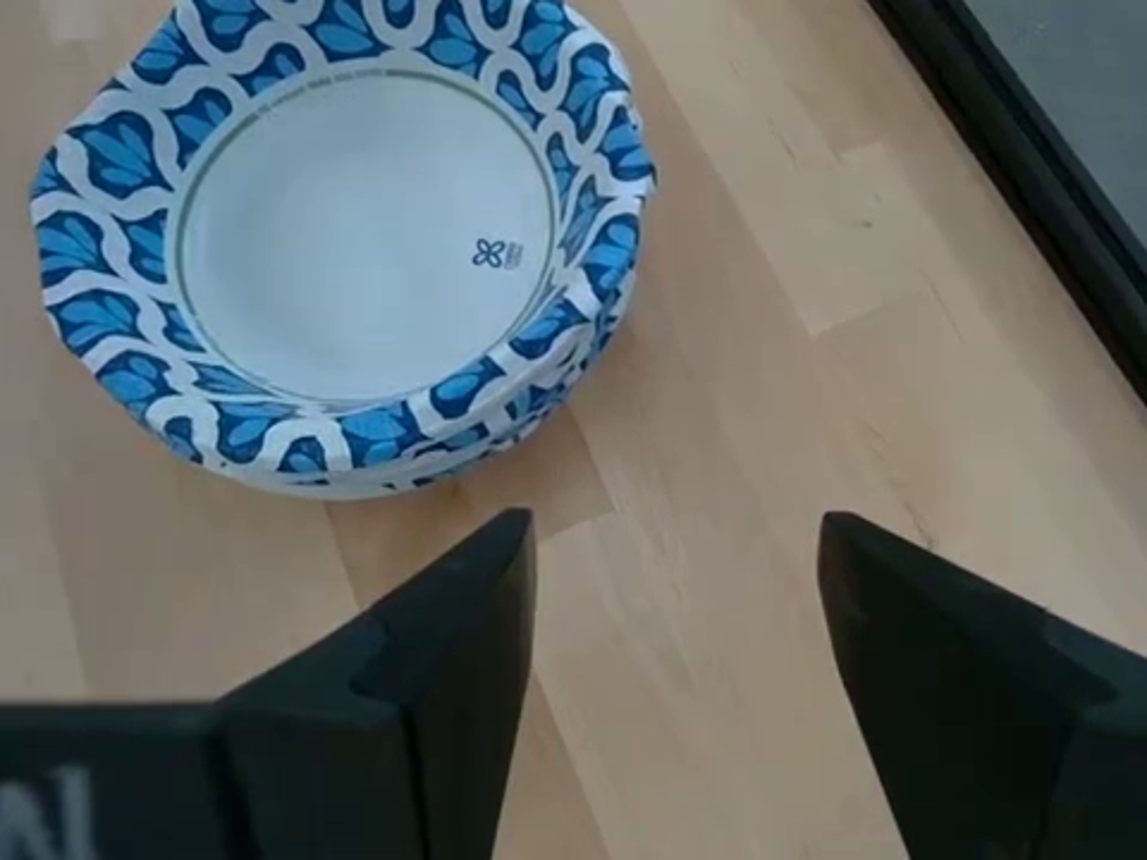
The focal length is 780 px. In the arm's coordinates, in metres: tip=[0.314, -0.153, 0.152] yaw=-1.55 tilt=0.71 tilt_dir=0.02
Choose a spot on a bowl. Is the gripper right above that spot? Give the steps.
Bowl: at (340, 194)
Where the gripper would land: (627, 655)
Error right in the picture: about -0.100 m
Error up in the picture: about 0.150 m
Picture right, in the arm's axes = (cos(yaw), sin(yaw)) = (cos(-1.55), sin(-1.55)) = (0.021, -1.000)
Picture up, in the arm's axes = (-sin(yaw), cos(yaw)) = (1.000, 0.021)
Move = error right * picture right + error up * picture up = -0.100 * (0.021, -1.000) + 0.150 * (1.000, 0.021) = (0.148, 0.103) m
Goal = tip + move = (0.314, -0.153) + (0.148, 0.103) = (0.462, -0.050) m
Length of the move = sqrt(0.148^2 + 0.103^2) = 0.180 m
Lined up (within 0.02 m)? 0.180 >= 0.02, so no
